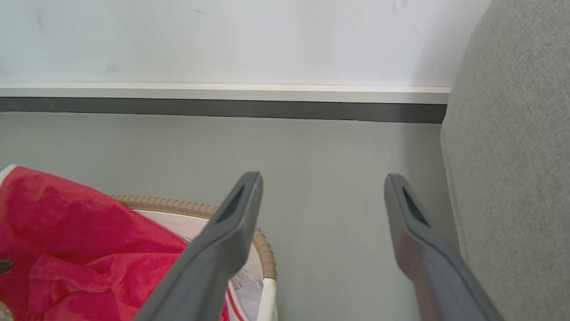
How far off is the basket located at (265,258) from whoever took this picture in cm? Use a full sentence.
Relative to the camera, the basket located at (265,258) sits at a depth of 24.4 centimeters.

What's the extra depth of the dark skirting located at (175,106) beyond the clothing located at (81,264) in cm? Use a full sentence.
Behind the clothing located at (81,264), at a greater camera distance, sits the dark skirting located at (175,106), by 29.4 centimeters.

Calculate the distance from the spot at (9,236) to the spot at (168,25). (in cm) Use a full sentence.
The distance from the spot at (9,236) to the spot at (168,25) is 34.2 centimeters.

